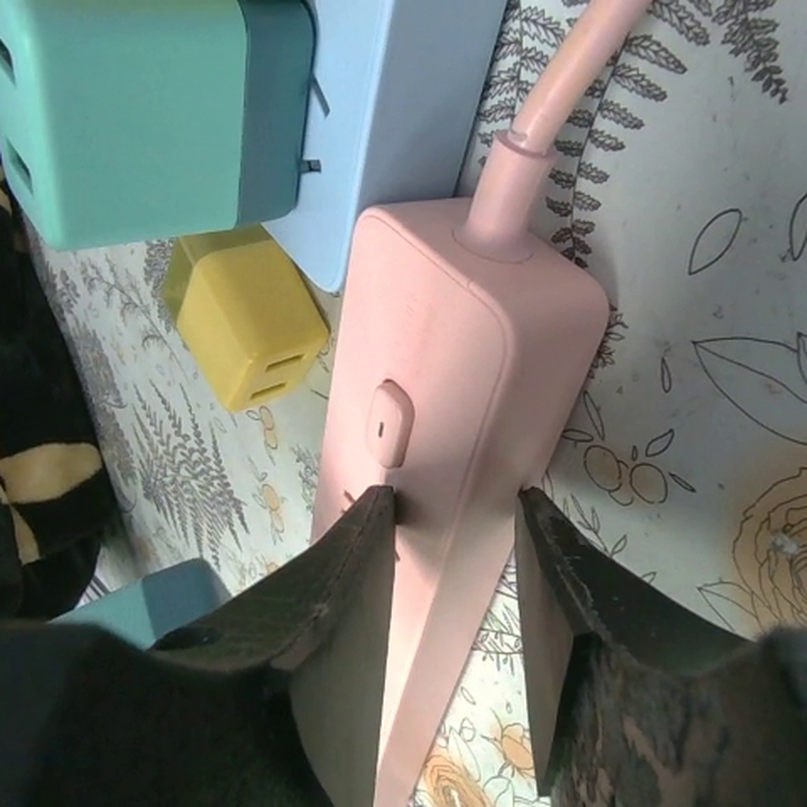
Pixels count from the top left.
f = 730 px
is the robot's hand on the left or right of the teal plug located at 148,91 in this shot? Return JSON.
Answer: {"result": "right"}
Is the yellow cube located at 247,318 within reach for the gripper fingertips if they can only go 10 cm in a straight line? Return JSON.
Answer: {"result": true}
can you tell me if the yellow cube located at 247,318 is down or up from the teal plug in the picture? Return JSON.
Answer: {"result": "down"}
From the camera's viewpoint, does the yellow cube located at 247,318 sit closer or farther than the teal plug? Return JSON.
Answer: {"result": "farther"}
